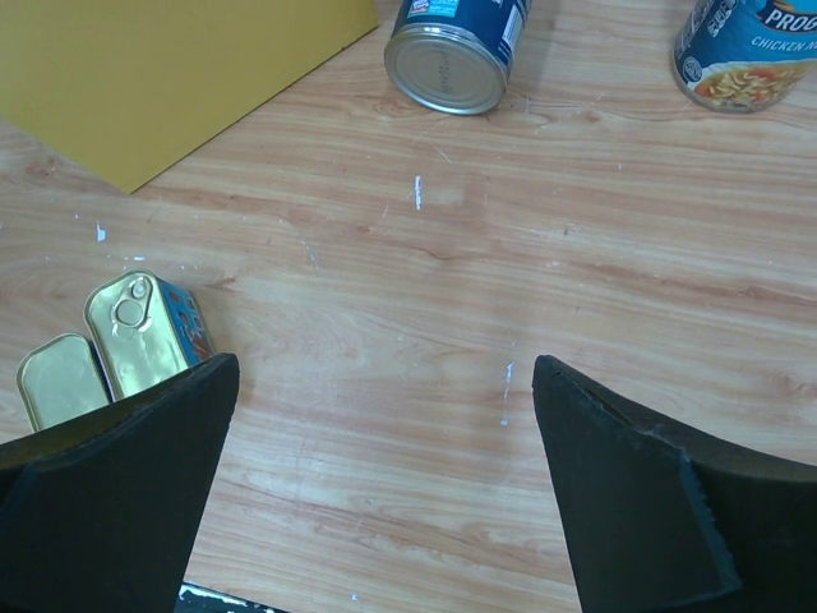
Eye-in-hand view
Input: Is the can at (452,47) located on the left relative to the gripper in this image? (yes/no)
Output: No
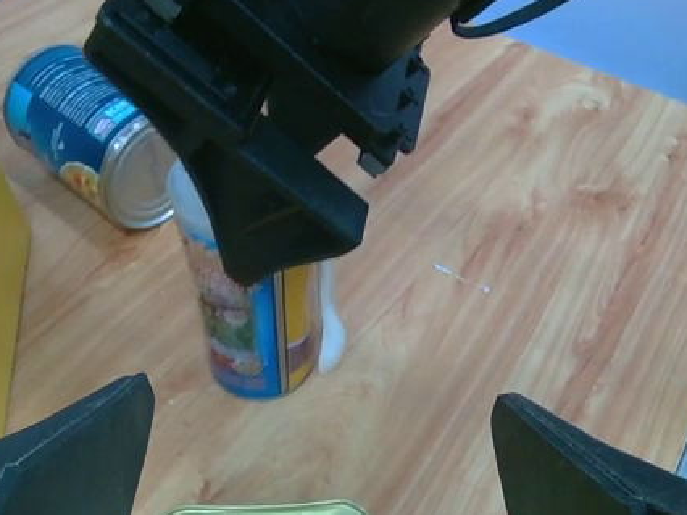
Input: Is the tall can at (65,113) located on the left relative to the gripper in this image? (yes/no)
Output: Yes
